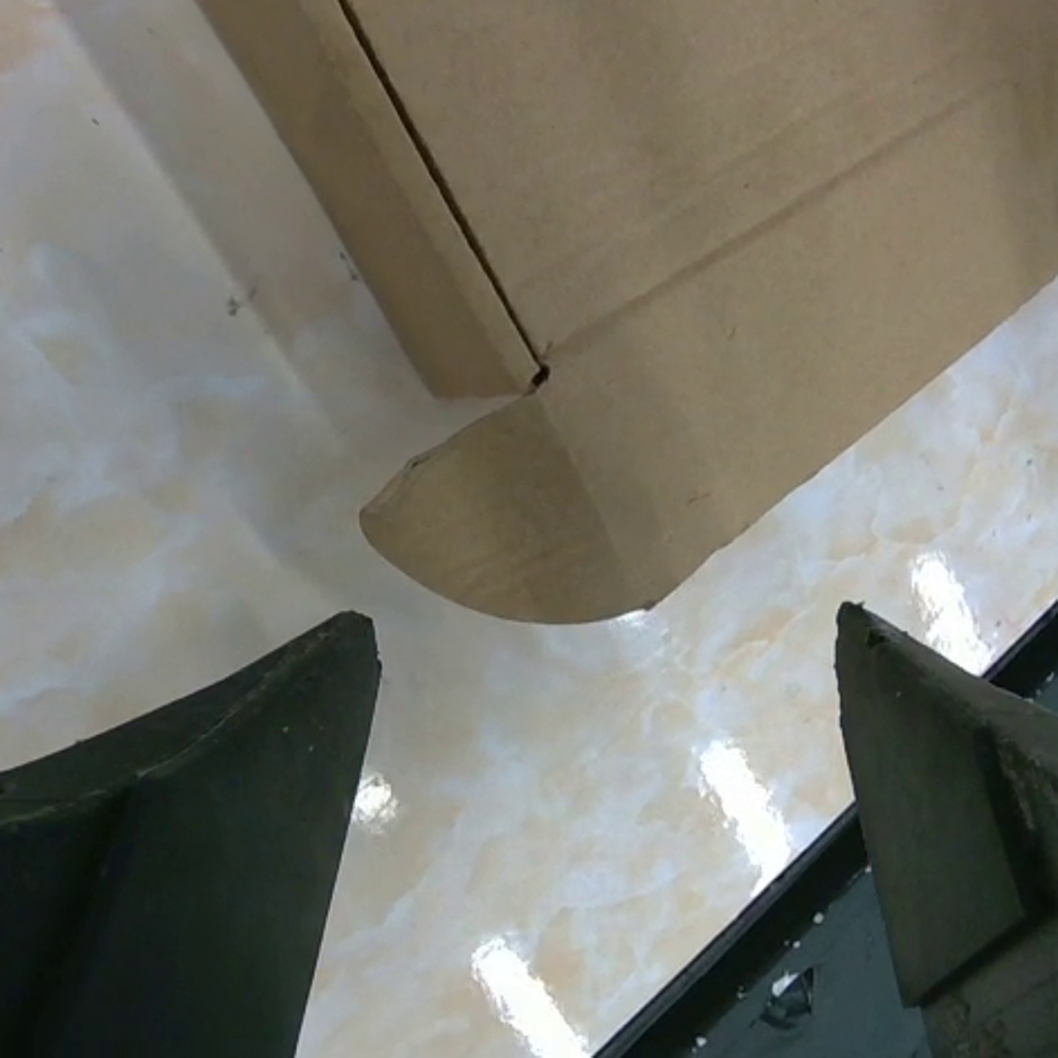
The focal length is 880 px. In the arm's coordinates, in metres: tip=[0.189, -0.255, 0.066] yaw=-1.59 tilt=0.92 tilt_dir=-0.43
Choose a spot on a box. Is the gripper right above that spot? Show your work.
Box: at (710, 216)
Where the gripper would land: (569, 622)
Gap right in the image ≈ 0.022 m
Gap up in the image ≈ 0.072 m
Image right, in the arm's axes = (cos(yaw), sin(yaw)) = (cos(-1.59), sin(-1.59)) = (-0.019, -1.000)
Image up, in the arm's axes = (-sin(yaw), cos(yaw)) = (1.000, -0.019)
Move = gap right × image right + gap up × image up = 0.022 × (-0.019, -1.000) + 0.072 × (1.000, -0.019) = (0.072, -0.023) m
Goal = tip + move = (0.189, -0.255) + (0.072, -0.023) = (0.261, -0.278) m
Length of the move = √(0.072² + (-0.023)²) = 0.076 m
Lined up (within 0.02 m)? 0.076 ≥ 0.02, so no
